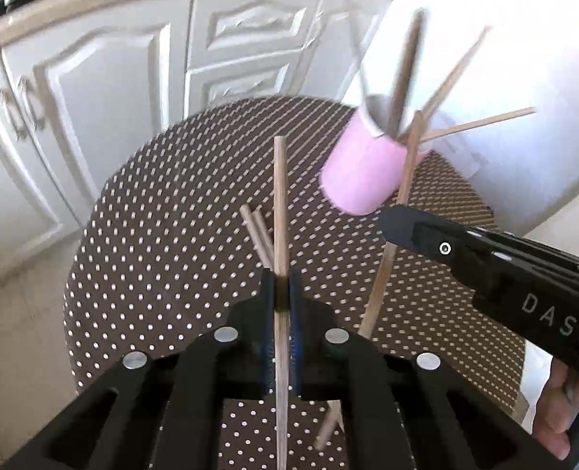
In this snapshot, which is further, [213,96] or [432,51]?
[432,51]

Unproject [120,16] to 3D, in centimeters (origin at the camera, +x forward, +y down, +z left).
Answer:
(36.2, -39.4, 31.2)

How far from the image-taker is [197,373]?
64 millimetres

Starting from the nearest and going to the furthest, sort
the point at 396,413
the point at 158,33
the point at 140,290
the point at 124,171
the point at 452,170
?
the point at 396,413 < the point at 140,290 < the point at 124,171 < the point at 452,170 < the point at 158,33

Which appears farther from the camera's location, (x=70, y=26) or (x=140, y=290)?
(x=70, y=26)

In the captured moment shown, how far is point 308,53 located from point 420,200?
734mm

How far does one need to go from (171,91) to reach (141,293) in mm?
594

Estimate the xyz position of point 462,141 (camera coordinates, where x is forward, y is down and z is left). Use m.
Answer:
(0.938, -0.337, -0.660)

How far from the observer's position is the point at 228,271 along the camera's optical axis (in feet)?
0.820

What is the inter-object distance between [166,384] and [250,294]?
0.182 m

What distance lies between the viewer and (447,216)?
360mm

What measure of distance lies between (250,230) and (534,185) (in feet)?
3.522

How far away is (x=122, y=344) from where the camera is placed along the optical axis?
0.642 feet

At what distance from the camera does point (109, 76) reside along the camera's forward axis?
0.462m

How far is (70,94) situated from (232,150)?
1.436ft

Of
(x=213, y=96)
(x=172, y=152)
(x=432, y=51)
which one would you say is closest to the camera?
(x=172, y=152)

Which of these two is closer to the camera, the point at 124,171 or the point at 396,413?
the point at 396,413

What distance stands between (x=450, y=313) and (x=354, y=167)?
0.197 m

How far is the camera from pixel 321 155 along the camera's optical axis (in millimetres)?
345

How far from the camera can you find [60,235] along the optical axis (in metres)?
0.726

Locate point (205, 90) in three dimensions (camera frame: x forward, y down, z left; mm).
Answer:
(699, -385, 224)

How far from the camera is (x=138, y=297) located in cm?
21.6

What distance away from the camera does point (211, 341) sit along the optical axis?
7.7 centimetres
